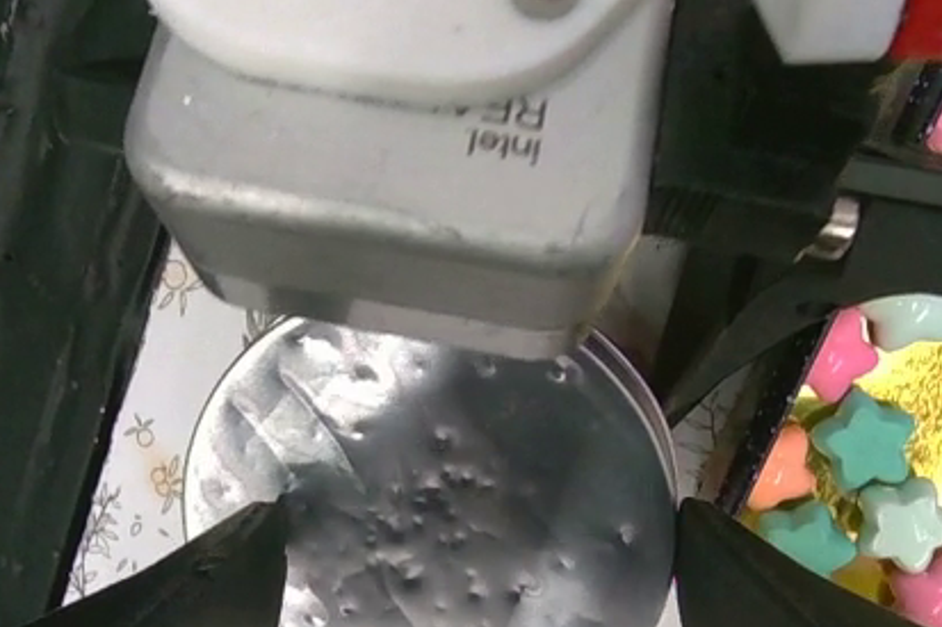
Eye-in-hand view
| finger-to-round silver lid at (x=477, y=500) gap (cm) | 0.5 |
